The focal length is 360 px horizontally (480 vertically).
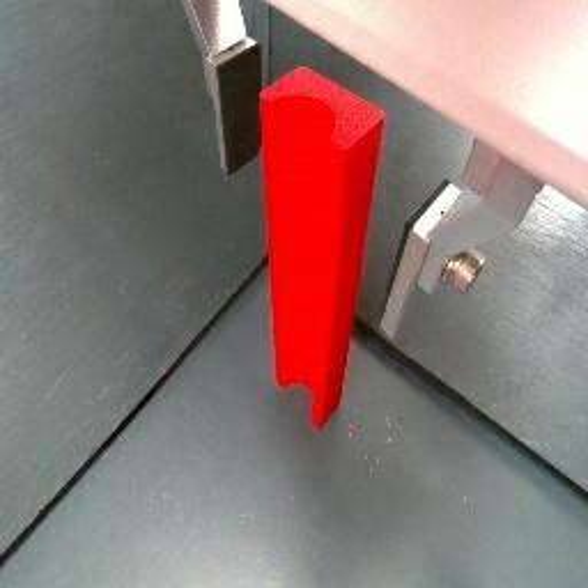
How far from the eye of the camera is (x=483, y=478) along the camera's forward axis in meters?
0.208

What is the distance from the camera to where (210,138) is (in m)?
0.258

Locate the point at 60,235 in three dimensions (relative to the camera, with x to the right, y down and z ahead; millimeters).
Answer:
(-129, -26, 204)

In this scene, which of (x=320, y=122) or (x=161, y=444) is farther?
(x=161, y=444)

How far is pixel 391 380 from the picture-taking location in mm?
239

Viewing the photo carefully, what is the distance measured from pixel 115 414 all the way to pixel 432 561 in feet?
0.624

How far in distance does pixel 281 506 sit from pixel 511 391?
0.468 ft

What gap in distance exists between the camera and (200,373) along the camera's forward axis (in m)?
0.244

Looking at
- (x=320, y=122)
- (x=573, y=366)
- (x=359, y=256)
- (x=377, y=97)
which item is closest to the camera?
(x=320, y=122)

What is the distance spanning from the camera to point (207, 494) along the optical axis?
8.11 inches

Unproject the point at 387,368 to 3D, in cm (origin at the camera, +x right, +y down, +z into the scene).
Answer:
(6.7, 3.7, 24.3)

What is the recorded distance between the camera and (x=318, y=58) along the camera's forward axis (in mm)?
269

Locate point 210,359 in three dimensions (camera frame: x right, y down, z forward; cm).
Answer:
(-5.3, 3.3, 24.9)

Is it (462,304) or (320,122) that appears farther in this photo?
(462,304)

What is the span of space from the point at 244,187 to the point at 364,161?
16.7cm

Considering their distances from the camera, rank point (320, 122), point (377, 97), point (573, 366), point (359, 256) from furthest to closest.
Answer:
point (377, 97) > point (573, 366) > point (359, 256) > point (320, 122)

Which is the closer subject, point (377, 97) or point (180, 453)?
point (180, 453)

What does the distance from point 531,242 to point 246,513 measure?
200mm

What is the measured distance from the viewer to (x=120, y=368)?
0.721ft

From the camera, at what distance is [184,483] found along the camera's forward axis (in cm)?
20.9

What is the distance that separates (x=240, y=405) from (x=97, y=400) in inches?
3.34

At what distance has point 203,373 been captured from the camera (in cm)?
24.4

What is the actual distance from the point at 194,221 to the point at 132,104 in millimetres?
67
